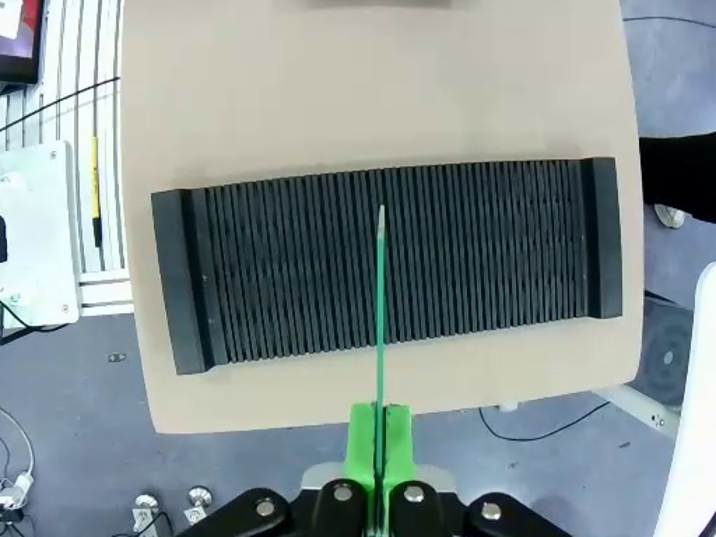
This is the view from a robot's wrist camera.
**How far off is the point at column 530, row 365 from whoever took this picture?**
Approx. 54.8 centimeters

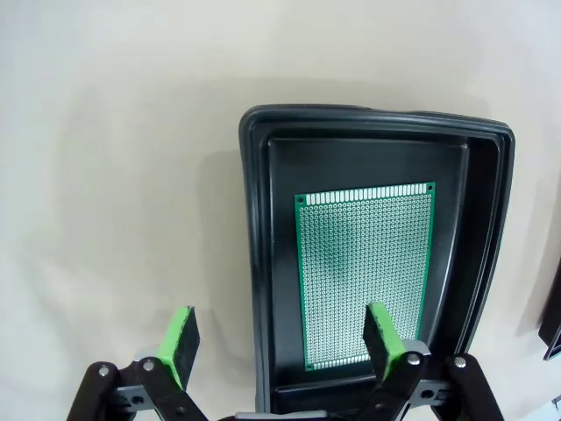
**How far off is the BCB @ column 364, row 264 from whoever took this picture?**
Approx. 17.3 centimeters

